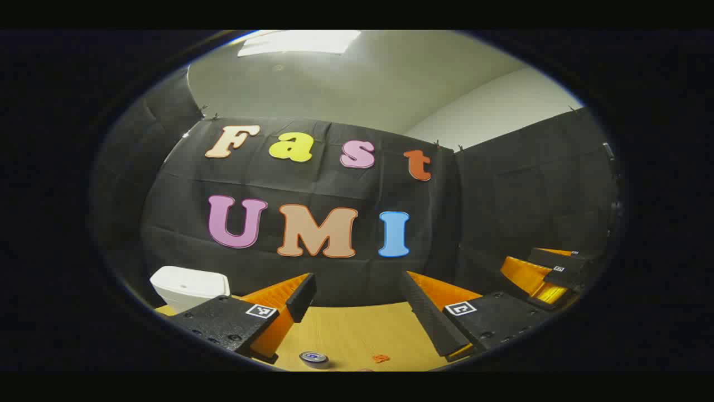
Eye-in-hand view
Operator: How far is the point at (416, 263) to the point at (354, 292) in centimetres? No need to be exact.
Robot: The distance is about 34 centimeters.
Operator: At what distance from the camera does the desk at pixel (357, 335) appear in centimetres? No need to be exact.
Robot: 50 centimeters.
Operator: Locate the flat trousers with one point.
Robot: I don't see any flat trousers in this image.
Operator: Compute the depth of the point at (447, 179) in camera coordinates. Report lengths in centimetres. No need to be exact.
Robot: That's 101 centimeters.
